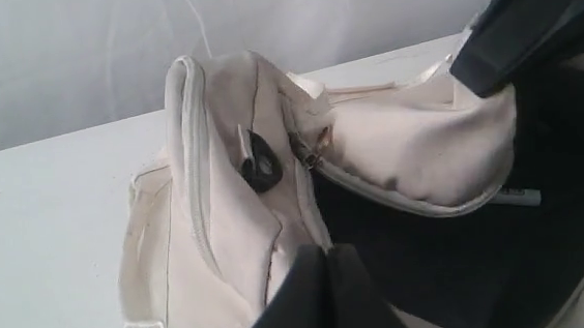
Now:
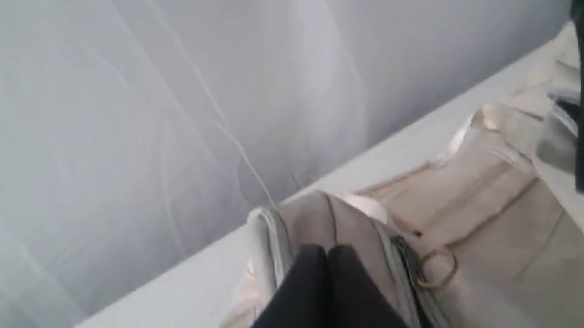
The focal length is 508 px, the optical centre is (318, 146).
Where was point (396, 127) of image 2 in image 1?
[366, 54]
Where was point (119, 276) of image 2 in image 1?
[39, 122]
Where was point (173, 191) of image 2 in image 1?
[118, 49]
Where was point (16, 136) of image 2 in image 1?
out of view
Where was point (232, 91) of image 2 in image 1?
out of view
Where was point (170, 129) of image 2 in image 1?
out of view
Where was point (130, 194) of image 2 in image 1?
[71, 37]
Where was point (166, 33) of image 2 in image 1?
out of view
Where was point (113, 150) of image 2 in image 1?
out of view
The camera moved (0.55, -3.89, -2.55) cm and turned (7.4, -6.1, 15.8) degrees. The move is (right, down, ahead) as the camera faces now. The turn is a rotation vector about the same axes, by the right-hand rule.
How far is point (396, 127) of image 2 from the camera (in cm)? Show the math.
Match in image 1: (366, 54)
Lens distortion: small
Without the rotation = (366, 54) rotated by (-7.4, 6.1, -15.8) degrees = (401, 102)
Disparity in y = 102 - 127 = -25 px
Pixels from centre = 102 - 146 = -44 px
Depth = (focal length * move down - pixels from centre * move ahead) / disparity = (508 * (-3.89) - (-44) * (-2.55)) / (-25) = (-1976.12 - 112.2) / (-25) = -2088.32 / (-25) = 83.5 cm
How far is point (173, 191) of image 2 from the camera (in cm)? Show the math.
Match in image 1: (118, 49)
Lens distortion: small
Without the rotation = (118, 49) rotated by (-7.4, 6.1, -15.8) degrees = (170, 165)
Disparity in y = 165 - 191 = -26 px
Pixels from centre = 165 - 146 = 19 px
Depth = (focal length * move down - pixels from centre * move ahead) / disparity = (508 * (-3.89) - 19 * (-2.55)) / (-26) = (-1976.12 - (-48.45)) / (-26) = -1927.67 / (-26) = 74.1 cm
